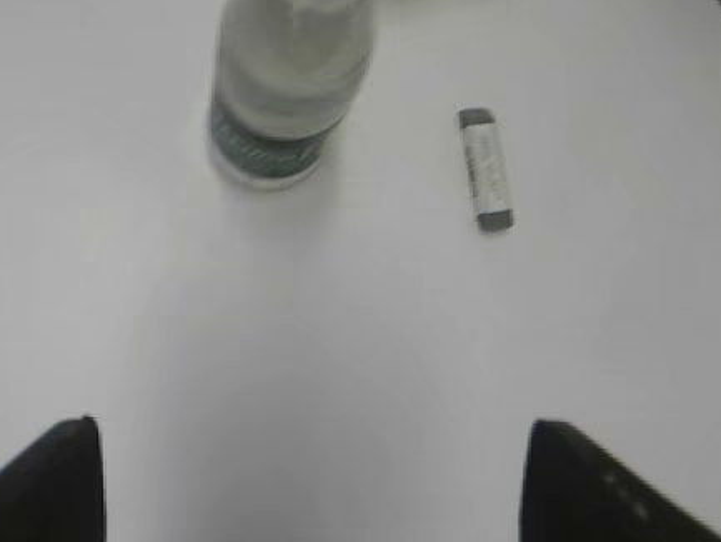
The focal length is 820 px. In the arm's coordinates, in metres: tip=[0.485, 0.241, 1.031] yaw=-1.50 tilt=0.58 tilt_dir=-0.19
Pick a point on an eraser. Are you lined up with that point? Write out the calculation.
Eraser: pixel (483, 169)
Going straight down, the gripper lands at: (202, 447)
Gap right in the picture ≈ 0.134 m
Gap up in the picture ≈ 0.135 m
Picture right, in the arm's axes = (cos(yaw), sin(yaw)) = (cos(-1.50), sin(-1.50)) = (0.071, -0.997)
Picture up, in the arm's axes = (-sin(yaw), cos(yaw)) = (0.997, 0.071)
Move = gap right × picture right + gap up × picture up = 0.134 × (0.071, -0.997) + 0.135 × (0.997, 0.071) = (0.144, -0.124) m
New position = tip + move = (0.485, 0.241) + (0.144, -0.124) = (0.629, 0.117) m
Length of the move = √(0.144² + (-0.124)²) = 0.190 m
Lined up (within 0.02 m)? 0.190 ≥ 0.02, so no
